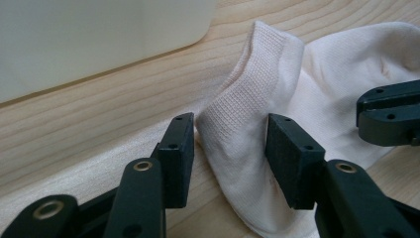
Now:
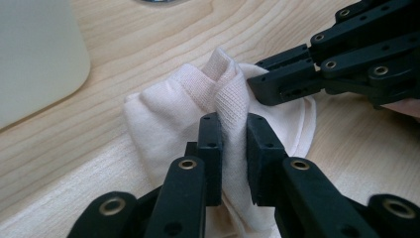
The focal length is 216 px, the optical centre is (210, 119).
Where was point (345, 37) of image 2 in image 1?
out of view
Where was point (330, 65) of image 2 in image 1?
moved
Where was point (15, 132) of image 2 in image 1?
[145, 67]
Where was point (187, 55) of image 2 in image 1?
[288, 32]
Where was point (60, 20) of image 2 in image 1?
out of view
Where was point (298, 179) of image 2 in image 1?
on the gripper
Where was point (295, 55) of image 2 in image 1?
moved
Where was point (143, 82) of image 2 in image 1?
hidden
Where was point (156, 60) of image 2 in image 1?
hidden
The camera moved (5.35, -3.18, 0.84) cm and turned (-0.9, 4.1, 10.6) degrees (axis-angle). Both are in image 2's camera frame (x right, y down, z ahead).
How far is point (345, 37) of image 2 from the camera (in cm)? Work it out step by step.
Match in image 1: out of view, so can't triangulate
Depth ≈ 12.2 cm
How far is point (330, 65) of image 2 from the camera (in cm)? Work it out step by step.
Match in image 1: it moved, so can't triangulate
Depth ≈ 11.0 cm
